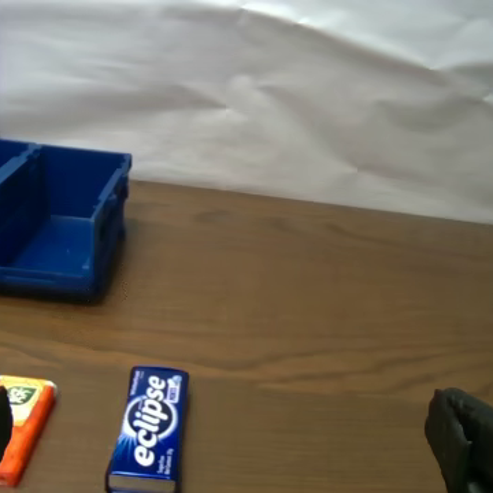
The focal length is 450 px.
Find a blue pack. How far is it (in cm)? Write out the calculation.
Location: (145, 460)
Edges: (122, 428), (182, 434)
Apparent size = √((182 − 122)² + (434 − 428)²) = 60 px
True size ≈ 3.4 cm
Depth = focal length × true size / apparent size = 450 × 3.4 / 60 = 25.5 cm
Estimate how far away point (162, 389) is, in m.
0.283
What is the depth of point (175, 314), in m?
0.385
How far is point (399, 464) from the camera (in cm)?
28.6
